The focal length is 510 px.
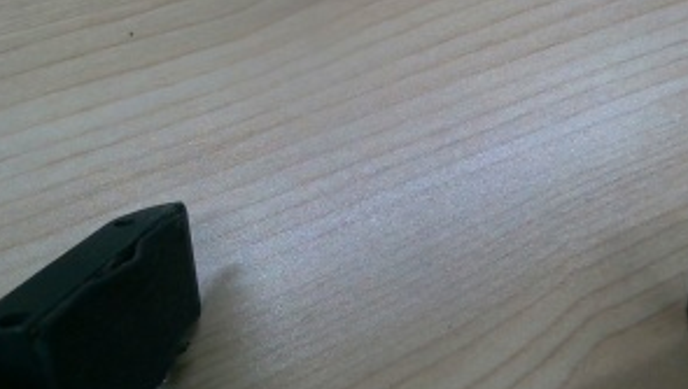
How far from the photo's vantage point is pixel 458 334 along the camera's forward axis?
0.309 ft

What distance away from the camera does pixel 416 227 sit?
0.342ft

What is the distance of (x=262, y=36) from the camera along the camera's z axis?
0.427ft

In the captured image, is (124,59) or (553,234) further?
(124,59)

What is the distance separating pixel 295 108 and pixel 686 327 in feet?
0.307

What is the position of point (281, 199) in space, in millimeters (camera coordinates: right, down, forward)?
(-13, 1, 110)

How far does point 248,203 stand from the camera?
0.110 m

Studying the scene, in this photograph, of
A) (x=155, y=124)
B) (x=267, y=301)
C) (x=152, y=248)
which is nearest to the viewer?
(x=152, y=248)

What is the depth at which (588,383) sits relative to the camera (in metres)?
0.088

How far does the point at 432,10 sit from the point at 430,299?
0.076 meters

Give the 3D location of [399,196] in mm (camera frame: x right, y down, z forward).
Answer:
(12, 0, 108)

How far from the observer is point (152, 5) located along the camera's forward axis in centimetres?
13.7

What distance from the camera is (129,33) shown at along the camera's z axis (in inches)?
5.26

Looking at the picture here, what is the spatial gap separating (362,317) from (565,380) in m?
0.039

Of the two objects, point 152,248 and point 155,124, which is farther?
point 155,124

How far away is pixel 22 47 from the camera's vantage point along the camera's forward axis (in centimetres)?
13.4

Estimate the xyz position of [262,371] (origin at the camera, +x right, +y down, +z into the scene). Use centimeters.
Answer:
(-1.5, 3.3, 9.5)

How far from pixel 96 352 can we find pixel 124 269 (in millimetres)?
11

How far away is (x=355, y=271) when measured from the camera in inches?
3.99

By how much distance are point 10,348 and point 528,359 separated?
0.078 m

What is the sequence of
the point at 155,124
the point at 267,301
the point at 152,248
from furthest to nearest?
the point at 155,124 → the point at 267,301 → the point at 152,248

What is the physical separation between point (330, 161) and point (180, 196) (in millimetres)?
33
